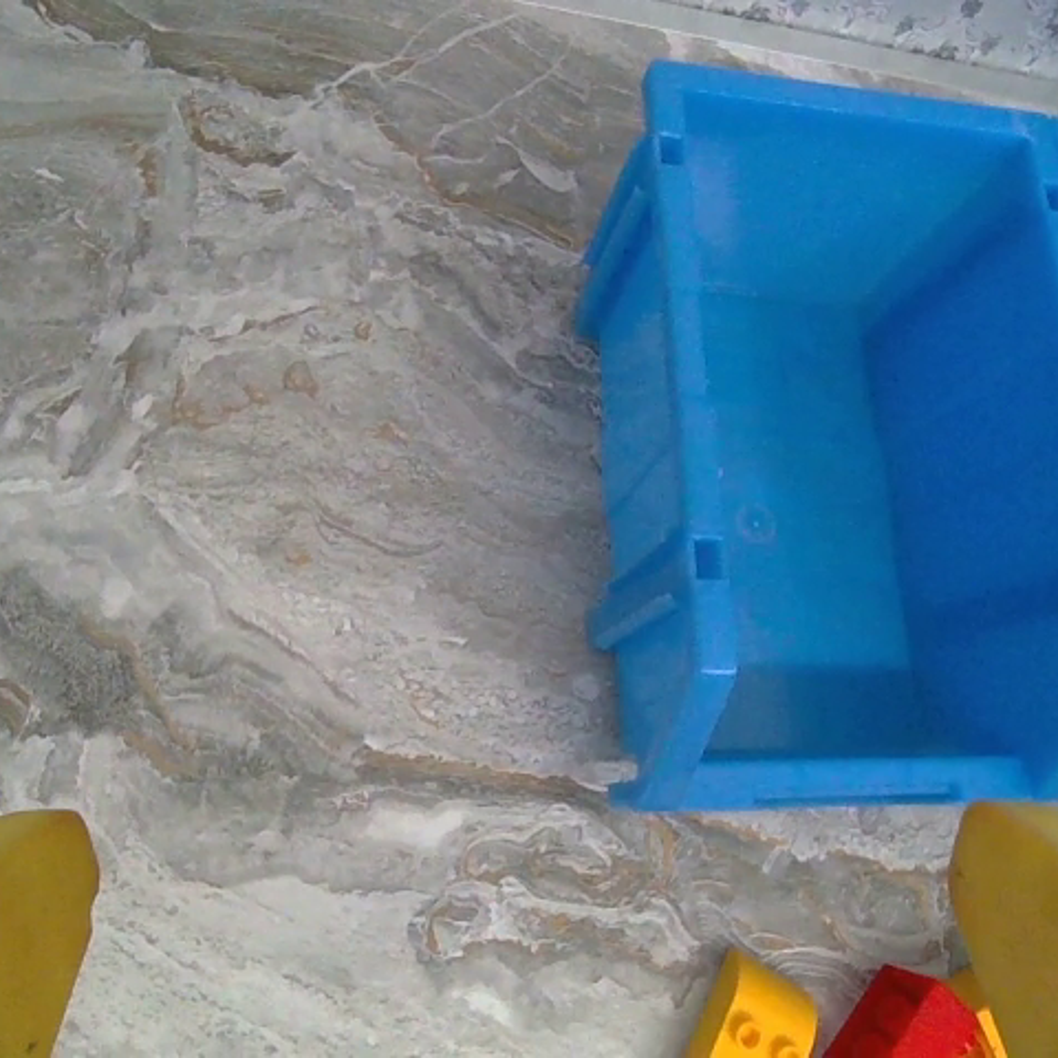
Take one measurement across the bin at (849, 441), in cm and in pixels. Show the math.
Physical size: about 24.1 cm
Opposite edges: (888, 95), (888, 801)
Size in pixels = 801 - 95 = 706 px
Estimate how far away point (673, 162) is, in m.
0.28
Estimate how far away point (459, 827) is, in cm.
31.0
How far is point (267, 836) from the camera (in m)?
0.30
